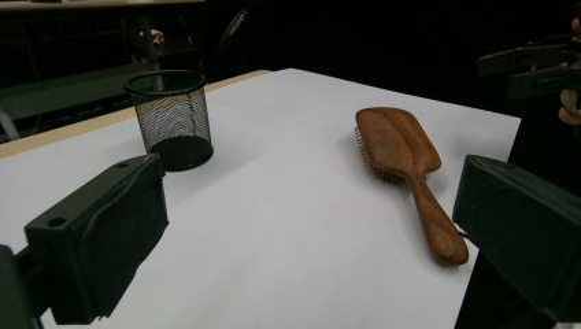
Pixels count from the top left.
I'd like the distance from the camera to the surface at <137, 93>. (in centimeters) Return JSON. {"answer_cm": 30.6}
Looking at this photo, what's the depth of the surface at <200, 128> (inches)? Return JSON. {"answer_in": 13.9}
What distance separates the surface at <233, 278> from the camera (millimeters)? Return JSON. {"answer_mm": 235}
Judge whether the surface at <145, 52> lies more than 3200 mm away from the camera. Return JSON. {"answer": false}
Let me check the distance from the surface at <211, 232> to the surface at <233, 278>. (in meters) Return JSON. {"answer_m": 0.057}
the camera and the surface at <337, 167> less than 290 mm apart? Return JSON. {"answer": false}
